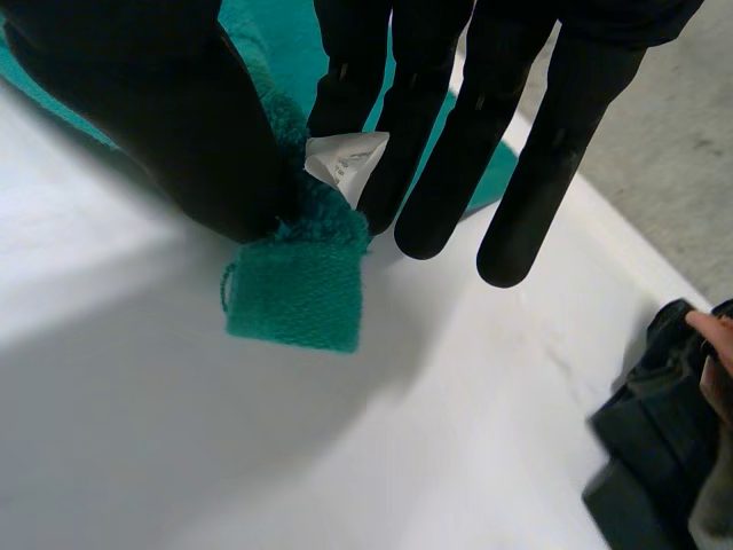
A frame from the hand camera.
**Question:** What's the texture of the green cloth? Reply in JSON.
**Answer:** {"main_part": "fluffy, looped pile", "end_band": "flat, woven"}

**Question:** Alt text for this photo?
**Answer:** Black gripper fingers hold a green towel with a white tag above a white surface.

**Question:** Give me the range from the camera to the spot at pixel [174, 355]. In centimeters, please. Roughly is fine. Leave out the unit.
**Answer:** 12

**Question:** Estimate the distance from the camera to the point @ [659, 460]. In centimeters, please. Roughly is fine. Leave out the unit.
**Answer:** 18

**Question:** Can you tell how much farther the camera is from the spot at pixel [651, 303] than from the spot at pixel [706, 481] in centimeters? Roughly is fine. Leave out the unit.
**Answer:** 21

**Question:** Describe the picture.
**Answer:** A black robotic hand is gripping a teal-green towel over a white surface, with a dark object at the lower right and a grey floor beyond.

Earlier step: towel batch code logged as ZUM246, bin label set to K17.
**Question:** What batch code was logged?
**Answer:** The towel batch code logged was ZUM246.

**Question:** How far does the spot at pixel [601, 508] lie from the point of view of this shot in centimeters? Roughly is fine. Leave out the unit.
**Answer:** 17

